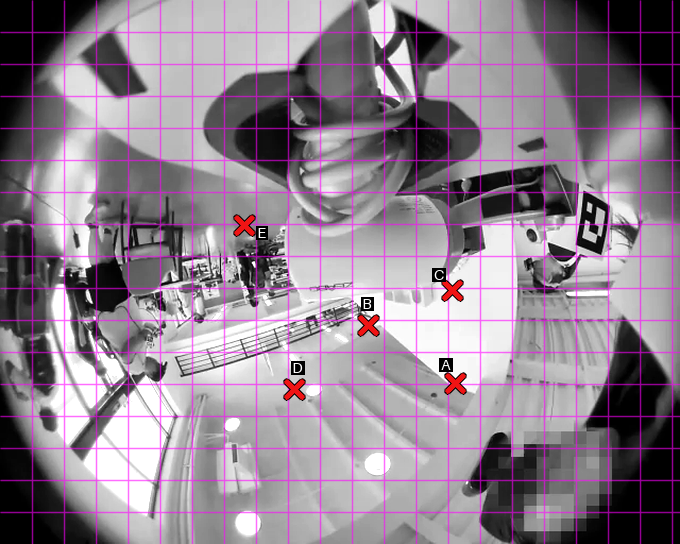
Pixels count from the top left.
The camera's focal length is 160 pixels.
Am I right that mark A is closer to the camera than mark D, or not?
yep
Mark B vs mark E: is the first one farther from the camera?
yep
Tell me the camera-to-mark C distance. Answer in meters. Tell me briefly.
It's roughly 2.18 metres from the lens.
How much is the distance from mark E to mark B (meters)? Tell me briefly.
The distance is about 7.52 metres.
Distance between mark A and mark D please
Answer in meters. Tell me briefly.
Looks like 5.81 metres.
